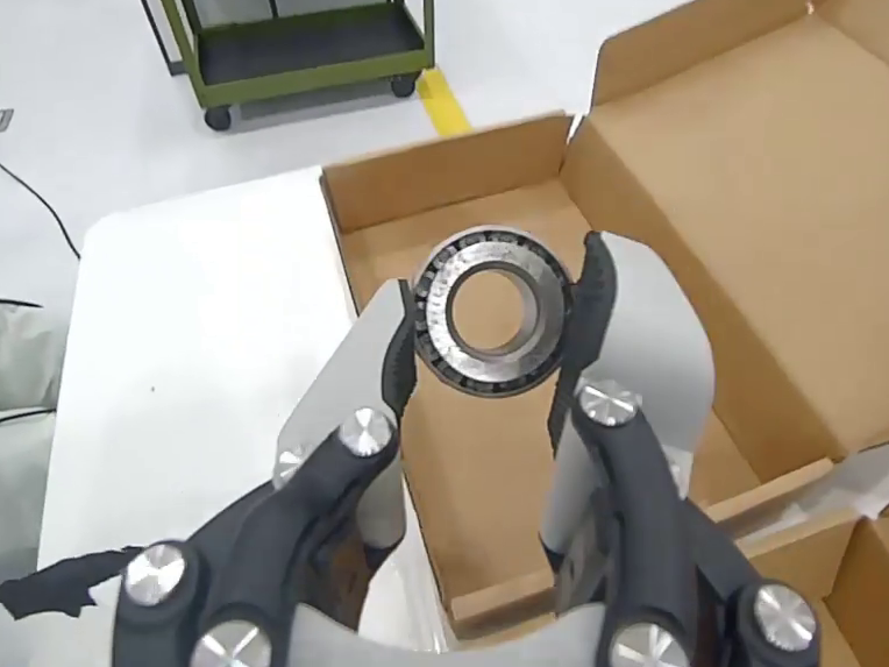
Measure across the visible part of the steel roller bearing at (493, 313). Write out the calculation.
Real span ~ 3.8 cm
Edges: (493, 227), (493, 396)
Span in the image = 396 - 227 = 169 px
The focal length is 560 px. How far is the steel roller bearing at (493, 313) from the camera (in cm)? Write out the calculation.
Depth = focal length * real span / span in the image = 560 * 3.8 / 169 = 12.6 cm
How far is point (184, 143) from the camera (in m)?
1.46
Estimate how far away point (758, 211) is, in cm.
35.1
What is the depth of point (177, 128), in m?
1.51
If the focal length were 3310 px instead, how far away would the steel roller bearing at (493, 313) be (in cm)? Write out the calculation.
Depth = focal length * real span / span in the image = 3310 * 3.8 / 169 = 74.4 cm
